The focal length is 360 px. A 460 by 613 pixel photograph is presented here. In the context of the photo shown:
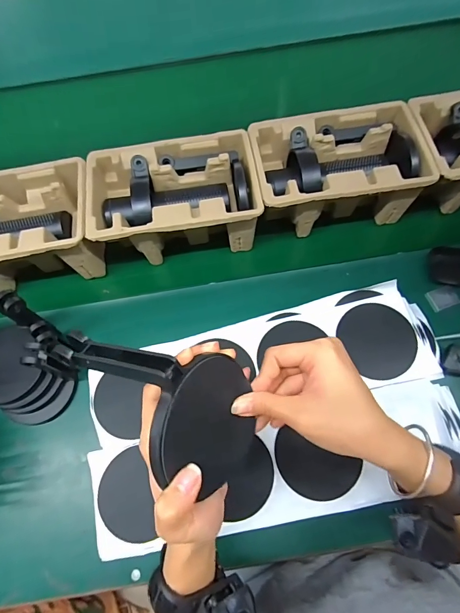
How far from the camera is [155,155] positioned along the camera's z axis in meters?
0.496

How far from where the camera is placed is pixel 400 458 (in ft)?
0.863

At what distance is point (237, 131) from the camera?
495 mm

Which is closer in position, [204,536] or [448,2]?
[204,536]

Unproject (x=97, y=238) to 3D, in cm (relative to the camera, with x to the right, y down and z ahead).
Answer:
(-16.5, -8.5, 44.4)

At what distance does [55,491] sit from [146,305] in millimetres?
269

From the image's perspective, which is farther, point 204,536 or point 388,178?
point 388,178

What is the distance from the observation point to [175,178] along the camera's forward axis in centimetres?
50.2

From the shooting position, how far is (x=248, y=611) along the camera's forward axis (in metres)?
0.268

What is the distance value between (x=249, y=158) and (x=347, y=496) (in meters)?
0.426

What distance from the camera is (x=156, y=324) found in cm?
56.1

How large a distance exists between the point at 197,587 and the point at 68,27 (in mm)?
1248

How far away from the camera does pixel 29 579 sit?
15.86 inches

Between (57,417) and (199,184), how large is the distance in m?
0.371

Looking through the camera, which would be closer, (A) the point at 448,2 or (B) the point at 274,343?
(B) the point at 274,343

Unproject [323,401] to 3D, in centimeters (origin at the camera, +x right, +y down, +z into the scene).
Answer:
(6.8, 6.9, 26.1)

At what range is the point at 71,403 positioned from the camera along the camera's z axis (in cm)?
47.0

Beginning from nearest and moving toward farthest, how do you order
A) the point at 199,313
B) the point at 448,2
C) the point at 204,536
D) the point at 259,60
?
the point at 204,536, the point at 199,313, the point at 448,2, the point at 259,60

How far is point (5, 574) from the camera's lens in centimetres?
40.3

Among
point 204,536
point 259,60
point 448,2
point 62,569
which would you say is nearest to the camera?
point 204,536

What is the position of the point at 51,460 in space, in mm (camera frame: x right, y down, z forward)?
(-228, 196, 457)

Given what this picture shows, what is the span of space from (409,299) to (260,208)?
0.794 ft

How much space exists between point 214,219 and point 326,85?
3.099 feet
